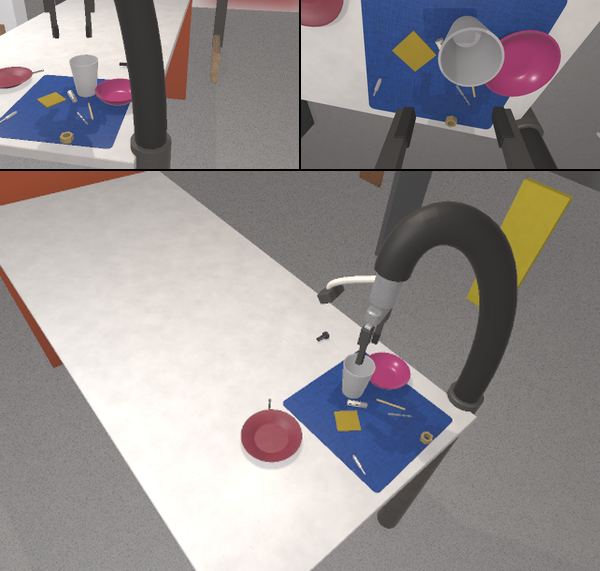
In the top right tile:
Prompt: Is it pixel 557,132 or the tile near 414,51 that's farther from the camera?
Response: It's pixel 557,132.

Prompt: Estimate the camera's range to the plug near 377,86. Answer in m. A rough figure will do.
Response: Looks like 0.34 m.

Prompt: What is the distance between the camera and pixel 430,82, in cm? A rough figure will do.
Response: Pixel 430,82 sits about 34 cm away.

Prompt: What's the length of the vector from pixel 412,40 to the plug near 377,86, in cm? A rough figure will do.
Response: About 13 cm apart.

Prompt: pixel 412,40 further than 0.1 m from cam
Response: Yes

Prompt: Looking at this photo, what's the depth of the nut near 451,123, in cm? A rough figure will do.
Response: Looks like 40 cm.

